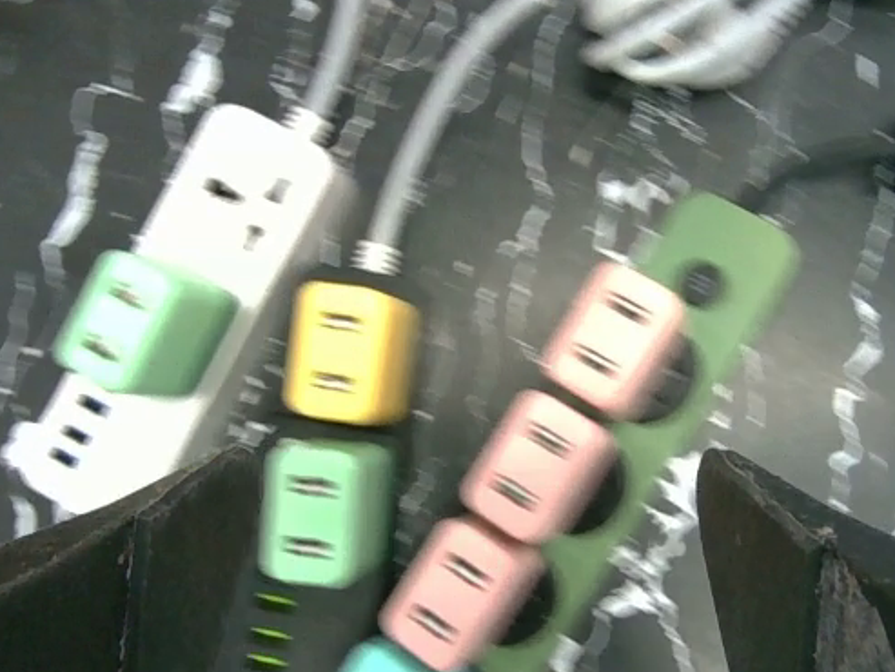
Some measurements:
[request] Would a move to the left bring the gripper in line with the white power strip? Return JSON.
[reply] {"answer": true}
[request] Would a move to the left bring the gripper in line with the yellow plug? Return JSON.
[reply] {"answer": true}
[request] How far forward, along the gripper's axis, is the yellow plug from the tips of the jaws? Answer in inches. Return JSON.
[reply] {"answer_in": 3.2}
[request] Would the gripper still be short of the white power strip after advancing 4 in in the direction it points? Return JSON.
[reply] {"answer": true}
